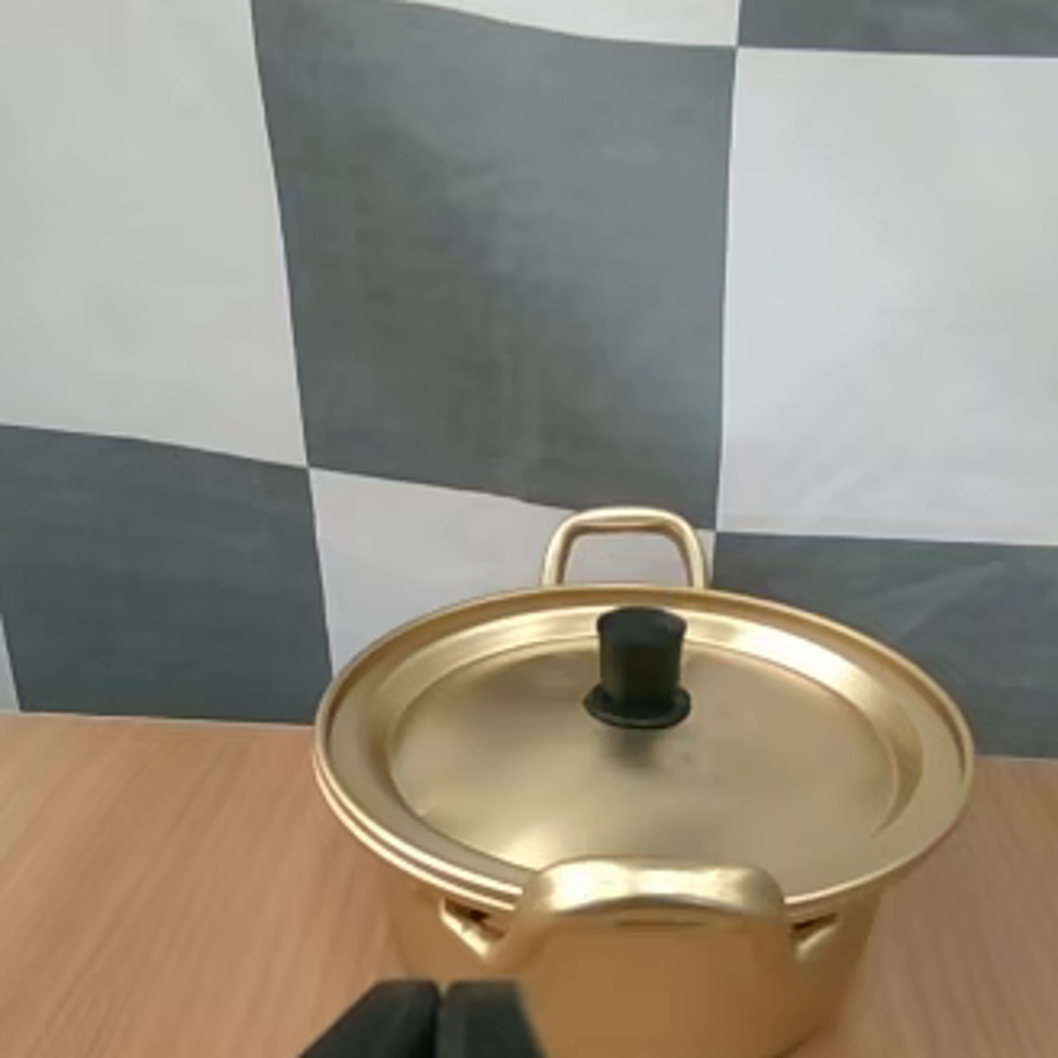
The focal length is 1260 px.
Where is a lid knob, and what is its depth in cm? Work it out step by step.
Position in the image: (637, 691)
Edges: (637, 608), (637, 727)
Span in the image = 727 − 608 = 119 px
Physical span ≈ 3.1 cm
Distance = focal length × physical span / span in the image = 1260 × 3.1 / 119 = 32.8 cm
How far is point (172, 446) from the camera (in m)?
0.488
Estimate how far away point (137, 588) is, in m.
0.526
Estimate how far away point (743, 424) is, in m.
0.432
